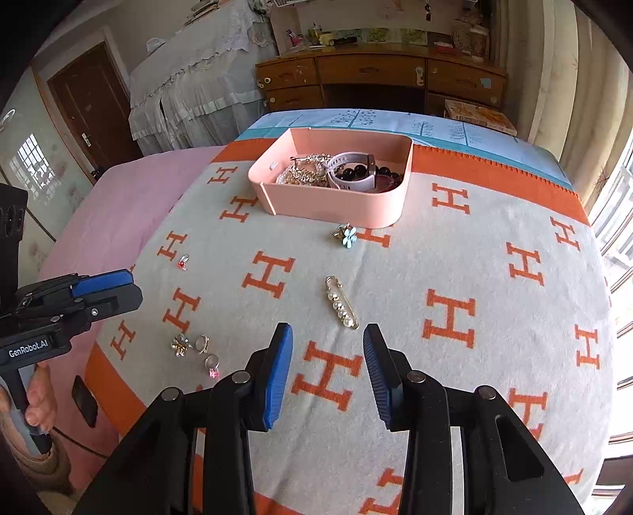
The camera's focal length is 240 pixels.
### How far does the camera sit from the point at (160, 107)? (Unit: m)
1.162 m

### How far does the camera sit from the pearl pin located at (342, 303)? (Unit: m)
0.204 m

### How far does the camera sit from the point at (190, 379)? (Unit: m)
0.190 m

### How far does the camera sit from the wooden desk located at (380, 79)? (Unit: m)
0.801 m

